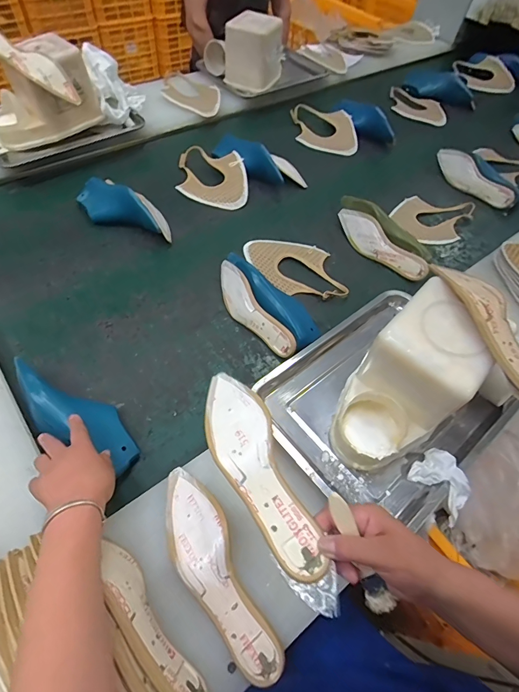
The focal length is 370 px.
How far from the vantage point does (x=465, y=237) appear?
97.1cm

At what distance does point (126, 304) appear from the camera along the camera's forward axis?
75.0 cm

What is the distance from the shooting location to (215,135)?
1.157 meters

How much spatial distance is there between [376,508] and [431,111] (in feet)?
5.130

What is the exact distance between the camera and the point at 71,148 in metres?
1.032

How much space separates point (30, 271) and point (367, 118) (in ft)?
3.553

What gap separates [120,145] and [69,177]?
0.646 feet

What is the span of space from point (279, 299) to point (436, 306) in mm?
299

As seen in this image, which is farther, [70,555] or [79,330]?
[79,330]

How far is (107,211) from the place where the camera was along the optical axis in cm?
84.0

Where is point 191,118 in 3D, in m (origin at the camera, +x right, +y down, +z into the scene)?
(-0.210, -0.700, 1.147)

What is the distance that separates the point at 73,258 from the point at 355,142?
904 mm

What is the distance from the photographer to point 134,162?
3.445ft

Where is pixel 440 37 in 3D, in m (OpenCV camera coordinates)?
(0.840, -1.431, 1.728)

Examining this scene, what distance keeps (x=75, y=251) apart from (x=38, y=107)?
1.351ft

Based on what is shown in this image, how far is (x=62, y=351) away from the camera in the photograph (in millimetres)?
665

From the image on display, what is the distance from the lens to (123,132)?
105.9 centimetres

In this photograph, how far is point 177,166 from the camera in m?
1.036

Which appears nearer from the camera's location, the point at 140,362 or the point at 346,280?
the point at 140,362

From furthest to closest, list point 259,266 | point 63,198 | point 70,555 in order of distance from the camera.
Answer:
point 63,198 > point 259,266 > point 70,555

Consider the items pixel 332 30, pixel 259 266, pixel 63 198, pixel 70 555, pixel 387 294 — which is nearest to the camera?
pixel 70 555

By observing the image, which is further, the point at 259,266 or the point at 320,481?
the point at 259,266

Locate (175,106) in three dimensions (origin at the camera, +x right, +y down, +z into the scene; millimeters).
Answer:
(-260, -745, 1158)
